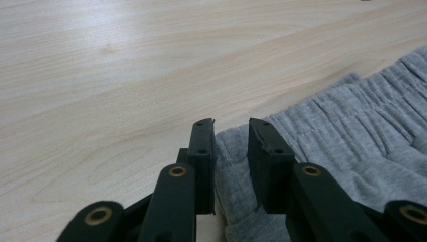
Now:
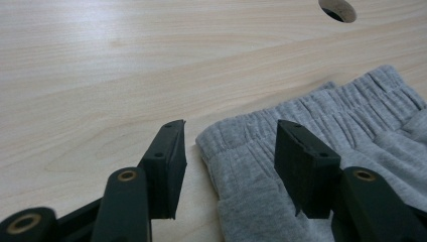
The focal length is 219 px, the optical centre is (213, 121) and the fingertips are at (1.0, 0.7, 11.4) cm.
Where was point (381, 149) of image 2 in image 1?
[422, 156]
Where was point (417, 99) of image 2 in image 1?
out of view
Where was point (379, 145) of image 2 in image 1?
[420, 150]
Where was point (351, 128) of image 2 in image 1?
[381, 130]
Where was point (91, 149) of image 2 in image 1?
[82, 174]
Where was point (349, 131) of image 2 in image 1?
[379, 135]
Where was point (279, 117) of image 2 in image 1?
[289, 123]
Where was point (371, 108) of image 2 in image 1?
[406, 103]
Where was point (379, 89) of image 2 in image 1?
[416, 78]
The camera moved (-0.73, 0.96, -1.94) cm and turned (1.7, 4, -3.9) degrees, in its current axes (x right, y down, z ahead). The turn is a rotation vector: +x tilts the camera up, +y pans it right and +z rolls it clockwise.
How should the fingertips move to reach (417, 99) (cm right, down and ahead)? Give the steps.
Match in image 1: out of view, so can't triangulate
Depth ≈ 19.0 cm
Right of the camera = (x − centre x) × depth / focal length = (417 − 213) × 19.0 / 219 = 17.7 cm
Down from the camera = (y − centre y) × depth / focal length = (99 − 121) × 19.0 / 219 = -1.9 cm
From the fingertips = (right, down, depth) − fingertips = (17.7, -1.9, 19.0) − (1.0, 0.7, 11.4) = (16.7, -2.6, 7.6) cm
Between the fingers? no
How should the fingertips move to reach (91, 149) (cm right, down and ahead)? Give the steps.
Match in image 1: (82, 174)
Lens distortion: small
Corrected for the turn = (82, 174) rotated by (-1.7, -4, 3.9) degrees = (55, 173)
Parallax in x = 55 − 91 = -36 px
Pixels from centre = 55 − 213 = -158 px
Depth = (focal length × move right − pixels from centre × move ahead) / parallax = (219 × (-0.73) − (-158) × (-1.94)) / (-36) = (-159.87 − 306.52) / (-36) = -466.39 / (-36) = 13.0 cm
Right of the camera = (x − centre x) × depth / focal length = (91 − 213) × 13.0 / 219 = -7.2 cm
Down from the camera = (y − centre y) × depth / focal length = (149 − 121) × 13.0 / 219 = 1.7 cm
From the fingertips = (right, down, depth) − fingertips = (-7.2, 1.7, 13.0) − (1.0, 0.7, 11.4) = (-8.2, 1.0, 1.6) cm
Between the fingers? no
